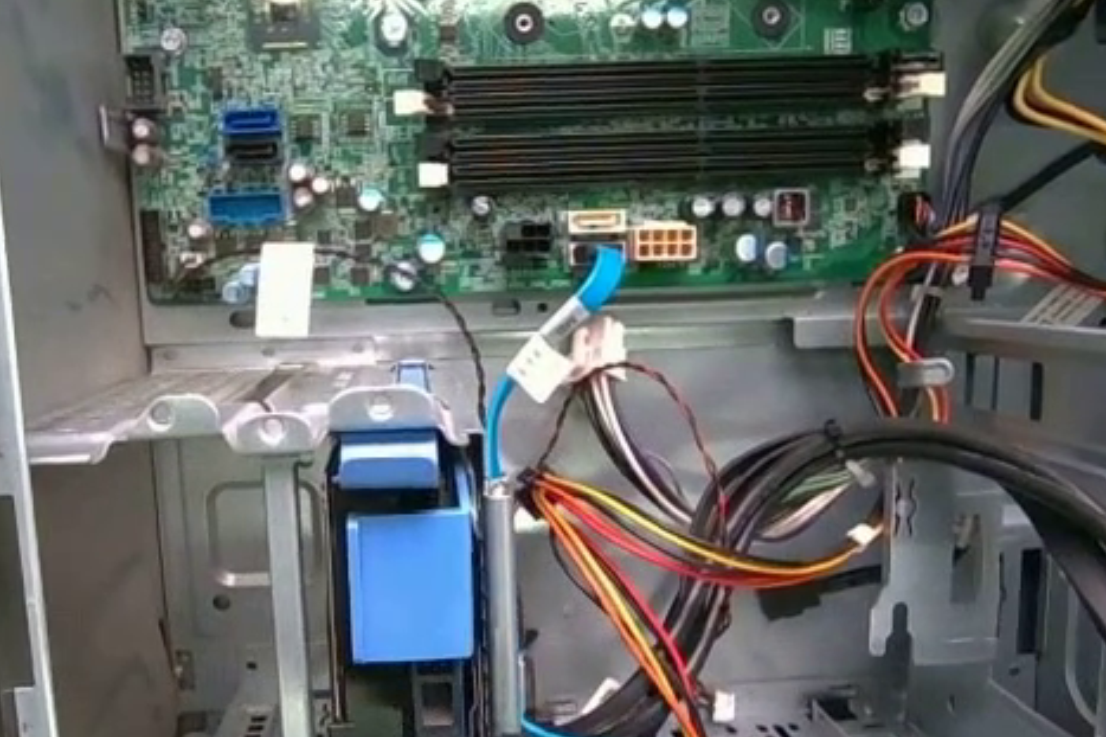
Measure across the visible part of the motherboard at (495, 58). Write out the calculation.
Real size ≈ 24.2 cm
Edge pixels: (126, 69), (928, 46)
Size in the image = sqrt((928 - 126)^2 + (69 - 46)^2) = 802 px
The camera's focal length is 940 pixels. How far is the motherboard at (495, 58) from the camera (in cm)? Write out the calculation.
Depth = focal length * real size / size in the image = 940 * 24.2 / 802 = 28.4 cm
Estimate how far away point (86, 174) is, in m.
0.25
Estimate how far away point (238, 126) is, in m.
0.28
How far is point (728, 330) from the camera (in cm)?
30.5
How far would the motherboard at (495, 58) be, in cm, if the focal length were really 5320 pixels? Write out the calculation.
Depth = focal length * real size / size in the image = 5320 * 24.2 / 802 = 160.5 cm
